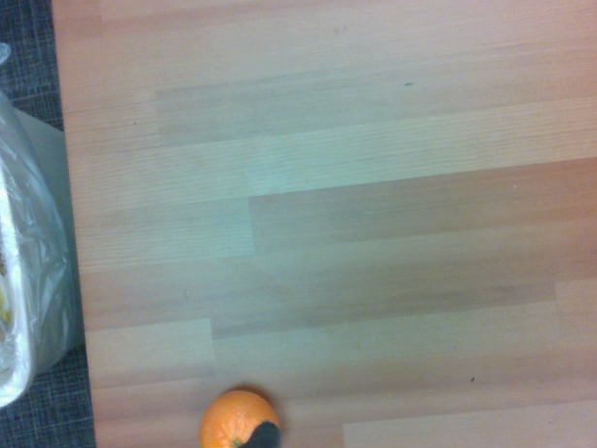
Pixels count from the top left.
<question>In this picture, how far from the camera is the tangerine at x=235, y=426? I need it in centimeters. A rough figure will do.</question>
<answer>Approximately 36 cm.</answer>
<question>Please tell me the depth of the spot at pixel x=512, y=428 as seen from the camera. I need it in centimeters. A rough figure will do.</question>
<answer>The depth is 38 cm.</answer>
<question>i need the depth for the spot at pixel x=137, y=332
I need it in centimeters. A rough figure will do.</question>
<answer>The spot at pixel x=137, y=332 sits about 39 cm away.</answer>
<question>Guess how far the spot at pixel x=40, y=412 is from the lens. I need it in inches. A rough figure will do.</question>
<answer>It's about 38 in away.</answer>
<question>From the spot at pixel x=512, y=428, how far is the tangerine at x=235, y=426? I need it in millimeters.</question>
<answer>About 178 mm, straight-line.</answer>
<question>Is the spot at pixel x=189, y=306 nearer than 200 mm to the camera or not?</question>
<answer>No.</answer>
